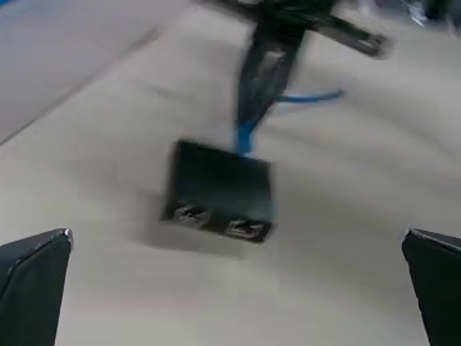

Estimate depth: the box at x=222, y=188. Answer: 259 millimetres.
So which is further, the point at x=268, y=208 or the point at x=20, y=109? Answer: The point at x=20, y=109.
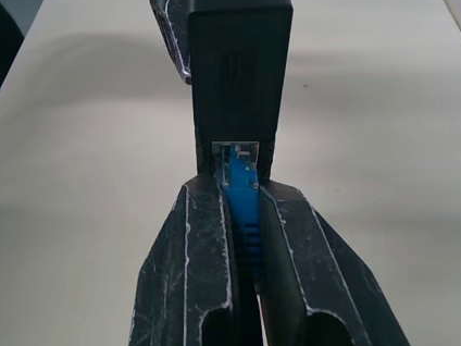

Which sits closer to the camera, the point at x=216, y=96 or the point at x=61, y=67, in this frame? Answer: The point at x=216, y=96.
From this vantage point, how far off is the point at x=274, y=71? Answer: 86 millimetres.
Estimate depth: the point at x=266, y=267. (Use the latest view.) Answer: 77 millimetres.
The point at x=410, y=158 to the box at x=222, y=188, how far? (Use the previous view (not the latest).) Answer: 182 millimetres.
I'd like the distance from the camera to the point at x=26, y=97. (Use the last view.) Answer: 320 millimetres.
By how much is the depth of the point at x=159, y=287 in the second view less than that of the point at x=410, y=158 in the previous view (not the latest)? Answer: 313 millimetres.
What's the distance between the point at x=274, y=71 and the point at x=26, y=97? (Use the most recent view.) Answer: 289 millimetres.
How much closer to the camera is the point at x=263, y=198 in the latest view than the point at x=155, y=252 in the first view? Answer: 174 millimetres.
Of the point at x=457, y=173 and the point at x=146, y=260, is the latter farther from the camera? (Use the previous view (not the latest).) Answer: No.
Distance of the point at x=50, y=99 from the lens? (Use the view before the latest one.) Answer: 380 millimetres.
